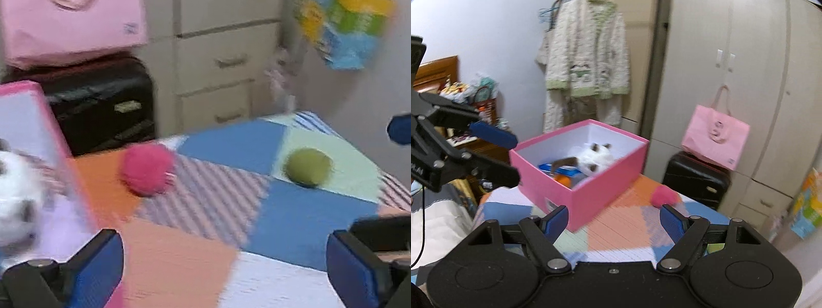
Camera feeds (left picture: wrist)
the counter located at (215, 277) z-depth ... 407 millimetres.
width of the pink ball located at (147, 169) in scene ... 58 millimetres.
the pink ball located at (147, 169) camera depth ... 490 millimetres.
